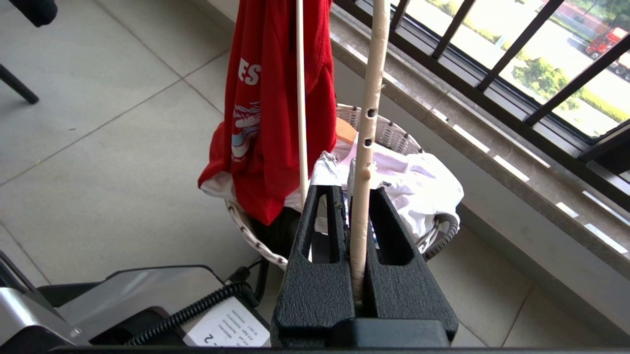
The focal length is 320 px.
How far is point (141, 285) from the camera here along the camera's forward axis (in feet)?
1.76

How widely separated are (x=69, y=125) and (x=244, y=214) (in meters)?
0.71

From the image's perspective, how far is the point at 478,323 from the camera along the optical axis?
818mm

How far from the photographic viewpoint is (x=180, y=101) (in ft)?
3.28

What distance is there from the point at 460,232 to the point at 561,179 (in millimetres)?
295

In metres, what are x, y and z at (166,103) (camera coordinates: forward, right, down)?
(0.990, -0.469, -0.233)

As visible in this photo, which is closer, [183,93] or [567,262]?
[567,262]

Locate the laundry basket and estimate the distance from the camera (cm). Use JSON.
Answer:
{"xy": [388, 132], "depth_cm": 64.6}

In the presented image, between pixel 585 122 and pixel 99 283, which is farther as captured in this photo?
pixel 585 122

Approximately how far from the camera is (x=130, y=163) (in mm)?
883

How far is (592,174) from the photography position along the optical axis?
2.181 ft

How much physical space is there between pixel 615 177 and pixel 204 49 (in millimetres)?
1202

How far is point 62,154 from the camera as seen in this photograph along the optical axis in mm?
869

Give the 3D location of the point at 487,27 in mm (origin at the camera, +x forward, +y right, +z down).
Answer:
(672, 361, -319)

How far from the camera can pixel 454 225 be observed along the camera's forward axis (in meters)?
0.47

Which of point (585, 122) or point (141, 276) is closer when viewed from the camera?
point (141, 276)

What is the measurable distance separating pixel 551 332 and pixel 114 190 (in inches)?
48.00

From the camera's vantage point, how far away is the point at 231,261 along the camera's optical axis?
806mm
